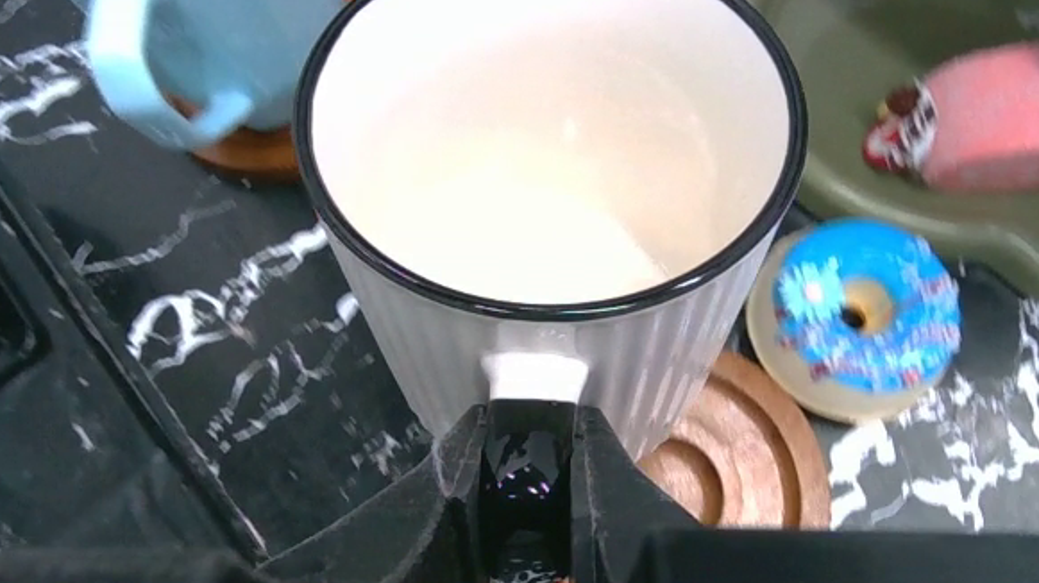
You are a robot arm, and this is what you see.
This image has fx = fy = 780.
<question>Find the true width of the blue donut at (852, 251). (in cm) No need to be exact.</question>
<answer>It measures about 6 cm.</answer>
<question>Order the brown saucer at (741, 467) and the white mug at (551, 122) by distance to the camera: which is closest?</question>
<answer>The white mug is nearer the lens.</answer>
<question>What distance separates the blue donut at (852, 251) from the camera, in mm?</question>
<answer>I'd say 259 mm.</answer>
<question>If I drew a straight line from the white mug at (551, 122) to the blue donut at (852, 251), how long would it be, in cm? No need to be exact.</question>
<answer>Roughly 14 cm in a straight line.</answer>
